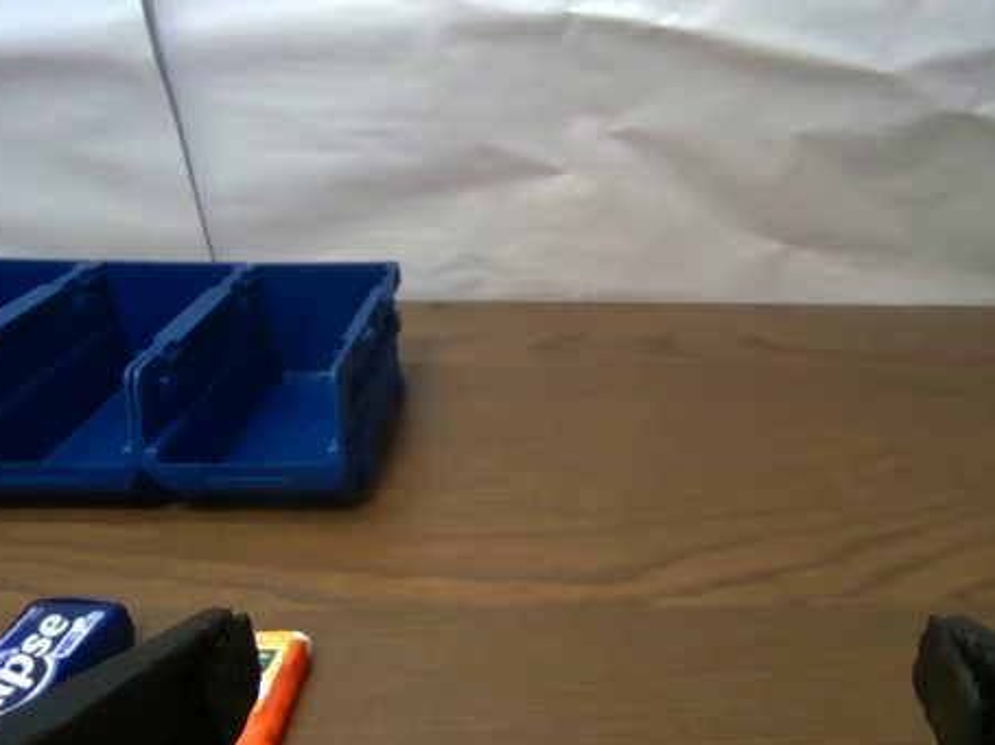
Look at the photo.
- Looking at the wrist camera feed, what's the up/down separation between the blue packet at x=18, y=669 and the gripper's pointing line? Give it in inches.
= down 5.1
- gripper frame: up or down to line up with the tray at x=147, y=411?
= down
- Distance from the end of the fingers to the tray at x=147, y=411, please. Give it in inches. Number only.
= 12.8
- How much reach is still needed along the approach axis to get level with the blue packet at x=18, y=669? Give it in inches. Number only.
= 3.9
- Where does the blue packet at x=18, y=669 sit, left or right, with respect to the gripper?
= left
